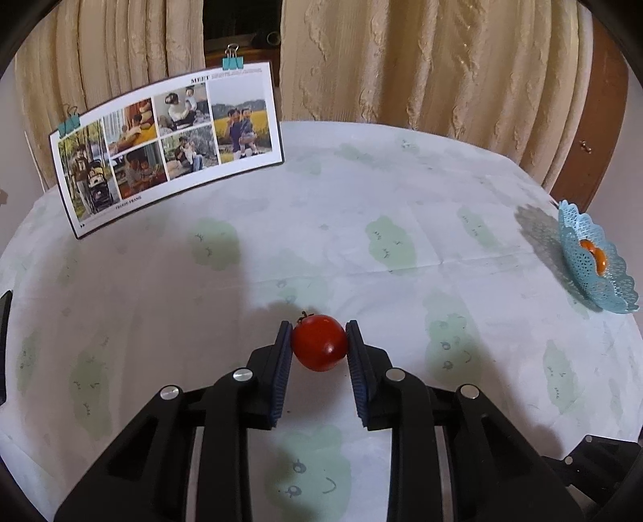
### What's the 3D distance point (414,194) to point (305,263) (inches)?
About 6.6 in, straight-line.

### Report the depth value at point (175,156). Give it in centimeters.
Around 22.9 cm.

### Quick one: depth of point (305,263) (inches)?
Looks like 7.5 in.

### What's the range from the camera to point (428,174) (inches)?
12.3 in or so.

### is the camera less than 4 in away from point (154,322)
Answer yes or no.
no

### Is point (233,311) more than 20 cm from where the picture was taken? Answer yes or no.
no

